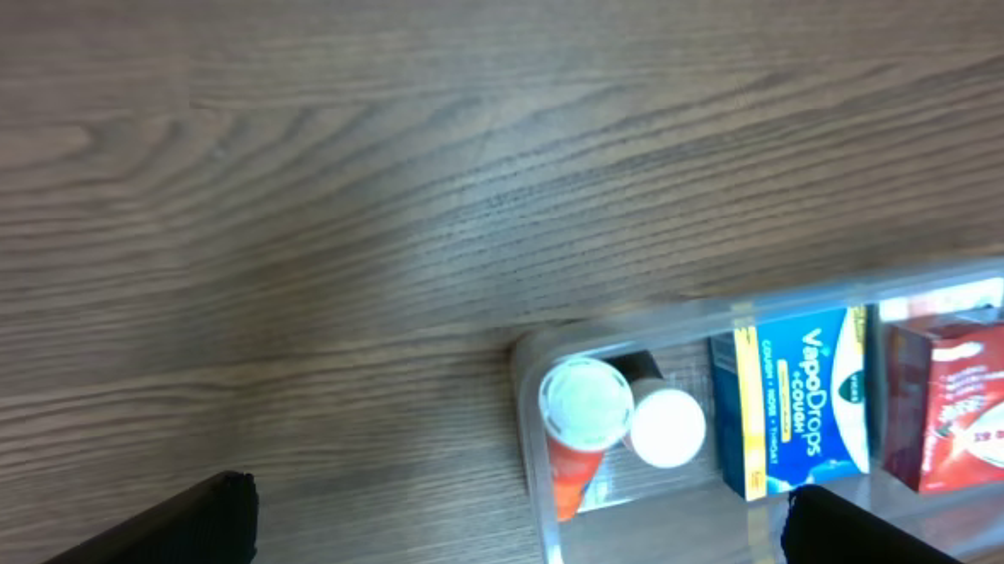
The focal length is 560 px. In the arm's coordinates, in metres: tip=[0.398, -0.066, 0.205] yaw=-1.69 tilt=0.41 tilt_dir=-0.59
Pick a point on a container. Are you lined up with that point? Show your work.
Container: pixel (665, 547)
Where the gripper would land: (442, 333)
Offset right in the image ≈ 0.119 m
Offset up in the image ≈ -0.116 m
Image right, in the arm's axes = (cos(yaw), sin(yaw)) = (cos(-1.69), sin(-1.69)) = (-0.119, -0.993)
Image up, in the arm's axes = (-sin(yaw), cos(yaw)) = (0.993, -0.119)
Move = offset right * image right + offset up * image up = 0.119 * (-0.119, -0.993) + (-0.116) * (0.993, -0.119) = (-0.129, -0.104) m
Goal = tip + move = (0.398, -0.066) + (-0.129, -0.104) = (0.269, -0.170) m
Length of the move = sqrt((-0.129)^2 + (-0.104)^2) = 0.166 m
Lined up (within 0.02 m)? 0.166 >= 0.02, so no
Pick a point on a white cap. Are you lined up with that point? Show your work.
White cap: pixel (587, 399)
Where the gripper would land: (442, 333)
Offset right in the image ≈ 0.044 m
Offset up in the image ≈ -0.009 m
Image right, in the arm's axes = (cos(yaw), sin(yaw)) = (cos(-1.69), sin(-1.69)) = (-0.119, -0.993)
Image up, in the arm's axes = (-sin(yaw), cos(yaw)) = (0.993, -0.119)
Move = offset right * image right + offset up * image up = 0.044 * (-0.119, -0.993) + (-0.009) * (0.993, -0.119) = (-0.014, -0.043) m
Goal = tip + move = (0.398, -0.066) + (-0.014, -0.043) = (0.384, -0.109) m
Length of the move = sqrt((-0.014)^2 + (-0.043)^2) = 0.045 m
Lined up (within 0.02 m)? 0.045 >= 0.02, so no
